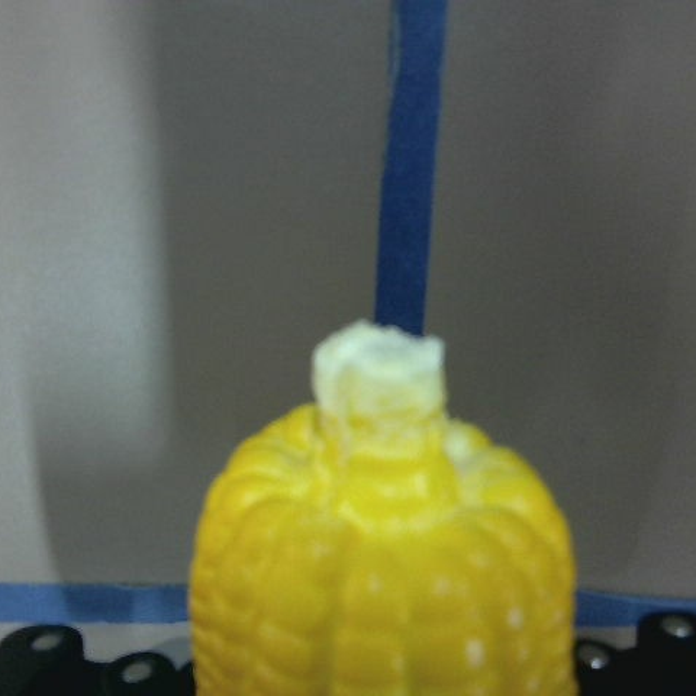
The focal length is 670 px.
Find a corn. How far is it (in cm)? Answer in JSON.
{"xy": [386, 564], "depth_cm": 9.8}
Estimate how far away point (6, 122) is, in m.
0.12
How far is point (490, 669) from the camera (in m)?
0.09
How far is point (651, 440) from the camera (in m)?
0.14
